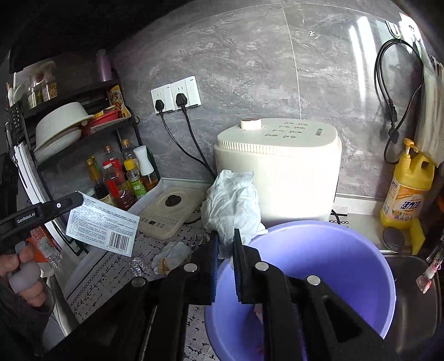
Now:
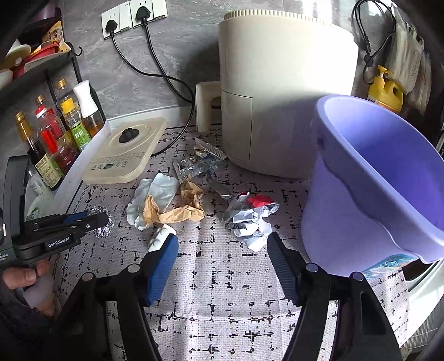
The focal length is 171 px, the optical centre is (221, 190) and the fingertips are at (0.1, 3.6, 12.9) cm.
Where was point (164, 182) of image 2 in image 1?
[181, 248]
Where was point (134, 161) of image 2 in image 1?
[168, 226]
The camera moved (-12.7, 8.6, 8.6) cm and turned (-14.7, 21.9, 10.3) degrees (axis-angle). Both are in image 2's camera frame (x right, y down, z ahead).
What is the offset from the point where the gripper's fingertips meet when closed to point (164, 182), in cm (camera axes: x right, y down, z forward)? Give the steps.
Match in image 1: (181, 248)
Lens distortion: small
Without the rotation = (181, 248) rotated by (14.7, -21.9, -10.3) degrees = (116, 220)
Parallax in x = 116 - 164 = -48 px
Pixels from centre = 116 - 221 = -105 px
Depth = (focal length * move right - pixels from centre * move ahead) / parallax = (171 * (-12.7) - (-105) * 8.6) / (-48) = (-2171.7 - (-903)) / (-48) = -1268.7 / (-48) = 26.4 cm
Right of the camera: about -9.3 cm
Down from the camera: about -1.4 cm
Offset = (right, down, depth) - fingertips = (-9.3, -1.4, 26.4) - (0.1, 3.6, 12.9) = (-9.4, -5.0, 13.5) cm
Between the fingers? no
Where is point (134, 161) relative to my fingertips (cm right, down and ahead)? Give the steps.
Match in image 1: (168, 226)
Lens distortion: too large to triangulate
Depth by eye: about 28.7 cm
Right of the camera: about -16.4 cm
Down from the camera: about -5.4 cm
Offset = (right, down, depth) - fingertips = (-16.4, -5.4, 28.7) - (0.1, 3.6, 12.9) = (-16.5, -9.0, 15.8) cm
Between the fingers? no
